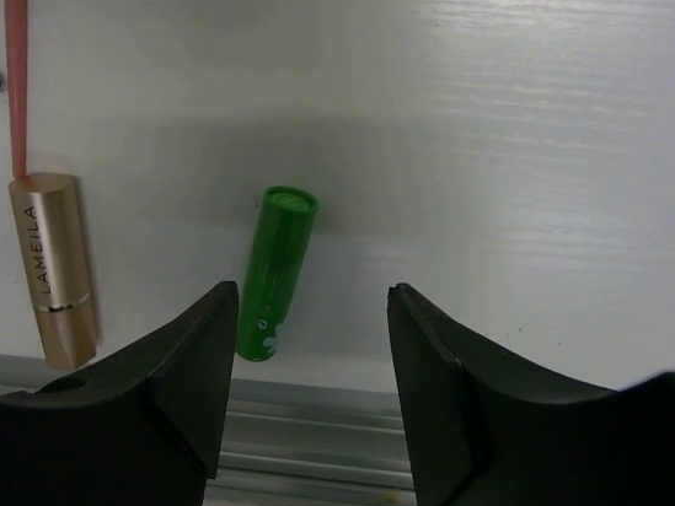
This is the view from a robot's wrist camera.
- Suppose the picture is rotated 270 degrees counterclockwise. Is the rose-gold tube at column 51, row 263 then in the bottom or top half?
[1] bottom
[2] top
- 2
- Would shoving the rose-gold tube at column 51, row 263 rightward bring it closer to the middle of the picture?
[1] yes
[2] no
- 1
